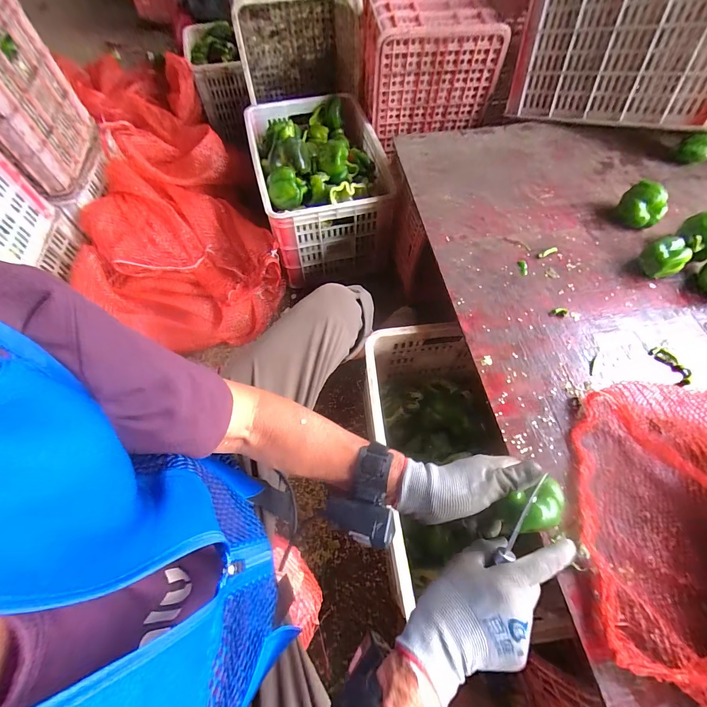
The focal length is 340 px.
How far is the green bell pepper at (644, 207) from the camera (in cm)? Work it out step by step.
Edge pixels: (613, 209), (667, 209)
Physical size ≈ 11.4 cm
Size in pixels = 667 - 613 = 54 px
Distance from the camera = focal length · physical size / size in pixels = 340 · 11.4 / 54 = 71.8 cm
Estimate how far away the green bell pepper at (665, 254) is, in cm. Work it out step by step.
Edge pixels: (641, 271), (690, 247)
Physical size ≈ 10.5 cm
Size in pixels = √((690 - 641)² + (271 - 247)²) = 55 px
Distance from the camera = focal length · physical size / size in pixels = 340 · 10.5 / 55 = 64.9 cm
